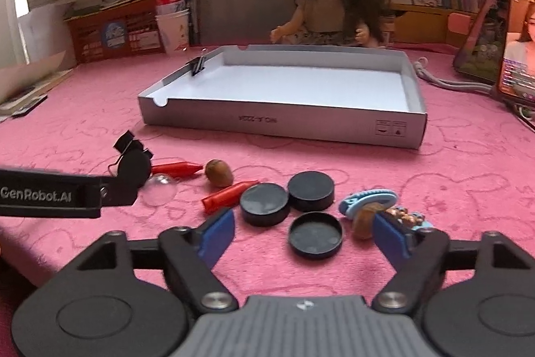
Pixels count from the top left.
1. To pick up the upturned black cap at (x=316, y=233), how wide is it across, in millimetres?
34 millimetres
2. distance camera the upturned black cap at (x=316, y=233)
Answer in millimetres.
182 millimetres
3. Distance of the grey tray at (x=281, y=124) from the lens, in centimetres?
28.0 centimetres
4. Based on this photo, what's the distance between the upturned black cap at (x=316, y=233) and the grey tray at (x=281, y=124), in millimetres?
126 millimetres
